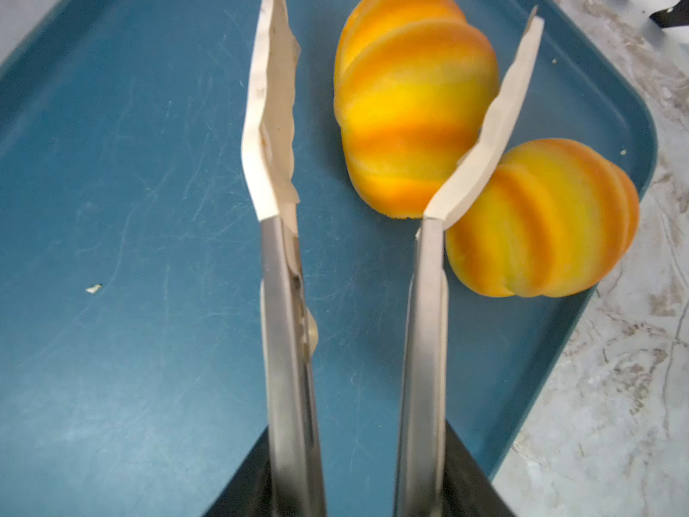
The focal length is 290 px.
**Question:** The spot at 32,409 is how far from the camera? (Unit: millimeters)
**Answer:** It's roughly 126 millimeters from the lens.

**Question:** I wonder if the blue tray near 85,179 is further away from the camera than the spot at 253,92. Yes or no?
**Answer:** Yes.

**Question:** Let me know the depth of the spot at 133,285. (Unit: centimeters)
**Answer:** I'd estimate 13.0 centimeters.

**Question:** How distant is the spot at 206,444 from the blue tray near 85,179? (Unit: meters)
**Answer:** Just about 0.119 meters.

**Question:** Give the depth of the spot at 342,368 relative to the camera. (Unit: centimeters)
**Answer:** Estimated at 14.1 centimeters.

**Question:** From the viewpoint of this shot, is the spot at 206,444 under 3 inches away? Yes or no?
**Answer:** No.

